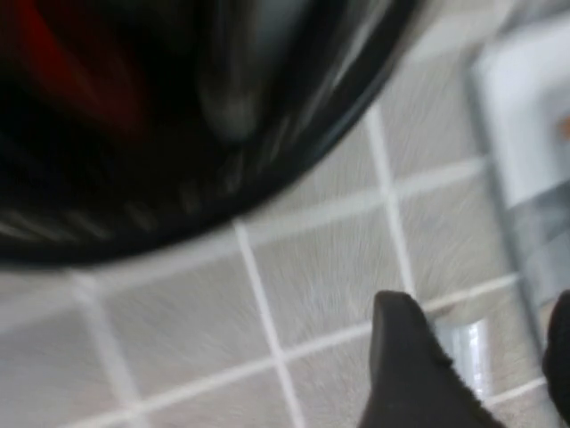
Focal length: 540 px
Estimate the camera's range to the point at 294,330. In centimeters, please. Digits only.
19.1
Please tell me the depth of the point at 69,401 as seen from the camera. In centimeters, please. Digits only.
18.4
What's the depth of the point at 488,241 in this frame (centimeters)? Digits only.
19.8
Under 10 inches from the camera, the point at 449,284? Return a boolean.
true
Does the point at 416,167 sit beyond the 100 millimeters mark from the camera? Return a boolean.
true
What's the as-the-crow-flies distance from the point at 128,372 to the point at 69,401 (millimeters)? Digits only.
22
